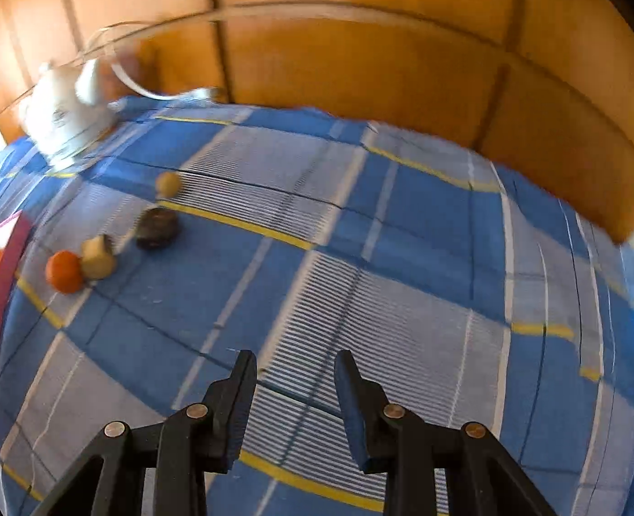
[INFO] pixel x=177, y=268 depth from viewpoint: 0.204 m.
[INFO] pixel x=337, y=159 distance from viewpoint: 0.286 m.
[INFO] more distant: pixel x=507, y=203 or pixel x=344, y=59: Pixel x=344, y=59.
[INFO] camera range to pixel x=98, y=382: 0.142 m.
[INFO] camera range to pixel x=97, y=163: 0.287 m.
